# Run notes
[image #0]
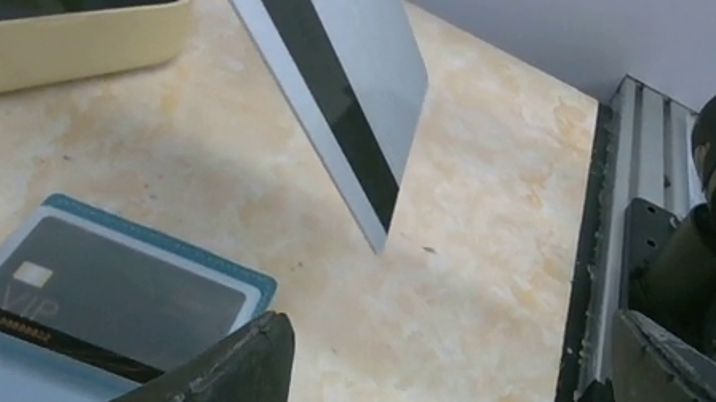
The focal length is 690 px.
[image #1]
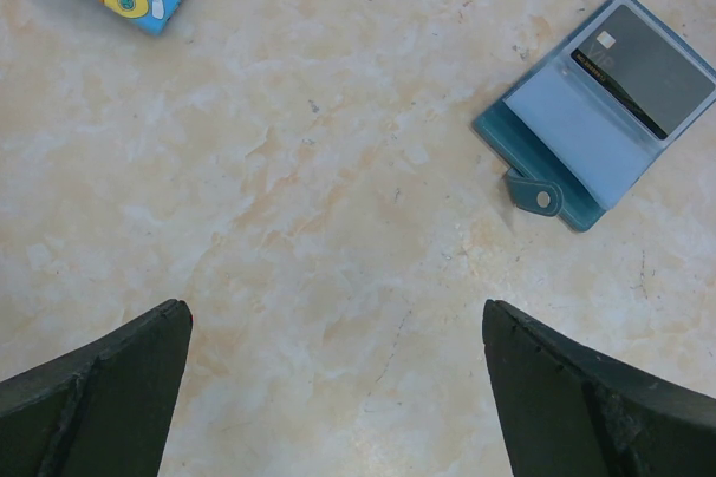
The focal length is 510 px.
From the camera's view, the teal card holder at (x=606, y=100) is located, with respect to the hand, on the right.
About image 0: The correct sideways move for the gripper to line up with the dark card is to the left.
